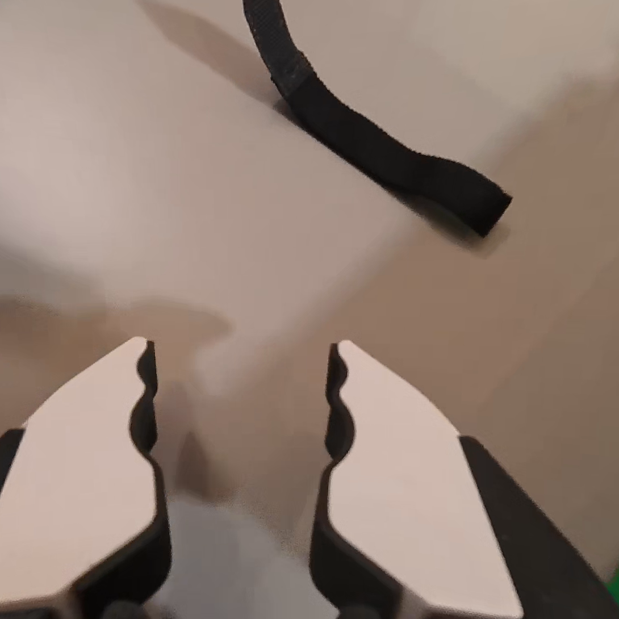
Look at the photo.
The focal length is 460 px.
Work out how far point x=96, y=246 is from point x=426, y=456. (Unit: millimetres)
About 152 mm.
How far does the camera sit from point x=124, y=33? (Unit: millimetres)
About 220 mm from the camera.
depth from camera for point x=27, y=180
(Unit: millimetres)
185 mm.
In this picture, how far from the camera is point x=96, y=246? (Unit: millimetres)
Approximately 180 mm.
Less than 50 mm between the lens and point x=426, y=456? Answer yes or no.
no
How far away from the viewer does point x=584, y=206 sit? (Unit: millimetres)
Close to 229 mm.
